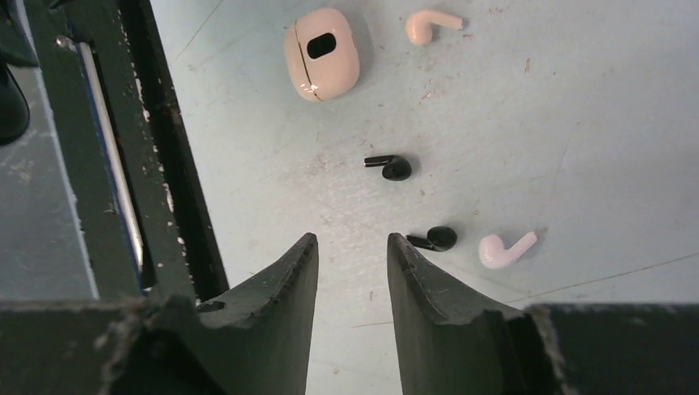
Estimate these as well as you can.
Prompt: How far from the tips of my gripper is the earbud at (499, 257)?
Response: Around 3.6 inches to the earbud at (499, 257).

Prompt: How far off is the beige case at (326, 74) from whoever took this picture?
Response: The camera is 8.3 inches from the beige case at (326, 74).

Prompt: Figure out whether the beige case at (326, 74) lies left or right of the hand.
Response: I'd say left.

